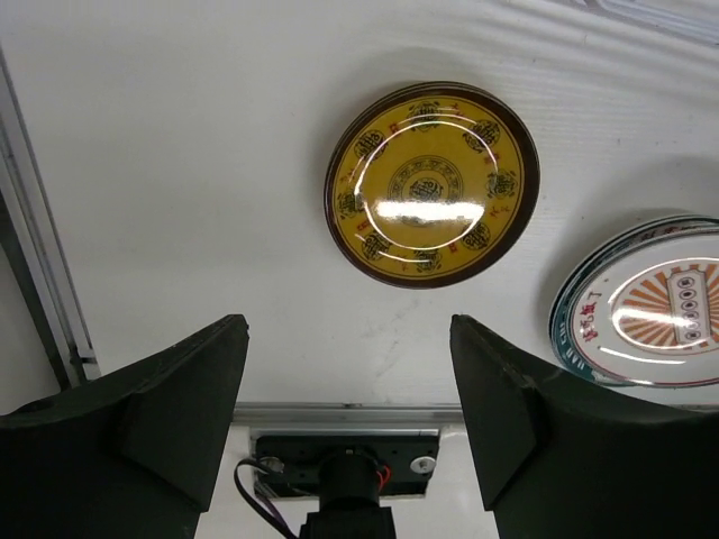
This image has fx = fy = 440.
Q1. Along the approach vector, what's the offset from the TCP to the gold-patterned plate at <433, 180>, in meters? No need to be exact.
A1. 0.17 m ahead.

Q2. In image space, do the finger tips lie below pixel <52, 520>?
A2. No.

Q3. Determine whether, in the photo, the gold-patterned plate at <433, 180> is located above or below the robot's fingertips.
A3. The gold-patterned plate at <433, 180> appears above the robot's fingertips in the photo.

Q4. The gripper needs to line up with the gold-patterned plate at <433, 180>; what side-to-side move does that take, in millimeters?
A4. My estimate is 56 mm right.

